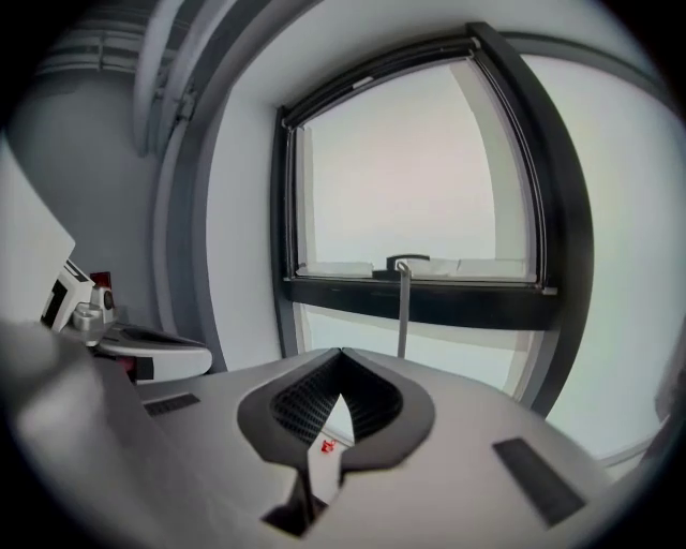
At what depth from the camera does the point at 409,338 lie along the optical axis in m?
0.458

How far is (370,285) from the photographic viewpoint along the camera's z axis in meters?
0.457

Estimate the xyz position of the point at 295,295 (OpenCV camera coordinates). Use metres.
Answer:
(-0.203, 0.096, 0.644)

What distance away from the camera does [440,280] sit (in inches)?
14.97

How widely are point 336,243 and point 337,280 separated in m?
0.151

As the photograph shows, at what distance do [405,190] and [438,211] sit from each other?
11.7 cm

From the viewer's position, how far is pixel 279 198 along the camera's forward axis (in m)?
0.610

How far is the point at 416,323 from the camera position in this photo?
0.442 meters

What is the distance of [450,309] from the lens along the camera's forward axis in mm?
345

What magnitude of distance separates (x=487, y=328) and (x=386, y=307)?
262 mm

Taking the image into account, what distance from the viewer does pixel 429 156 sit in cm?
38.0

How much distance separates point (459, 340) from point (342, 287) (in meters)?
0.379

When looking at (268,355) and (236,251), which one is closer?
(236,251)

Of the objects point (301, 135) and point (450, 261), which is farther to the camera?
point (301, 135)

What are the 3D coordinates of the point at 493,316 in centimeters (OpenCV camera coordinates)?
(34.3, 10.3, 28.8)

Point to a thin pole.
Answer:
(404, 312)

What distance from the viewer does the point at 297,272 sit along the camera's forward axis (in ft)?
2.154

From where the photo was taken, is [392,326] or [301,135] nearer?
[392,326]
